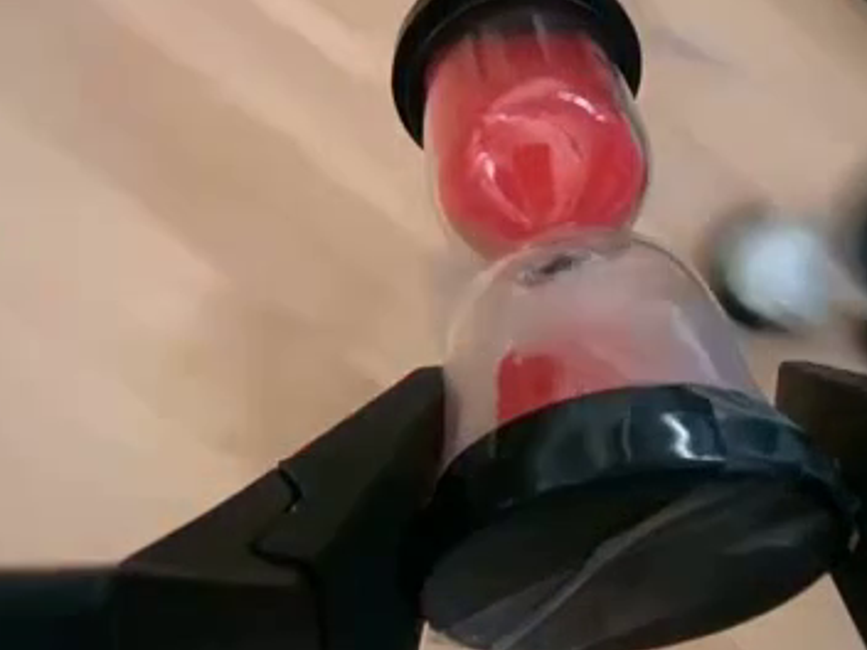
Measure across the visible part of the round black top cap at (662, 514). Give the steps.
Physical size ≈ 4.0 cm
Endpoints: (430, 548), (842, 489)
Size in the image = sqrt((842 - 430)^2 + (548 - 489)^2) = 416 px
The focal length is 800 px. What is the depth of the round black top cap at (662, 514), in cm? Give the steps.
Depth = focal length * physical size / size in the image = 800 * 4.0 / 416 = 7.7 cm
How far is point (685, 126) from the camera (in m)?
0.310
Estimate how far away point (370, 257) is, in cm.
28.2
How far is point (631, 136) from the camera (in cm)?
12.9
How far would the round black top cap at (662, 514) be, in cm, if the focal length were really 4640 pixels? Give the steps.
Depth = focal length * physical size / size in the image = 4640 * 4.0 / 416 = 44.6 cm
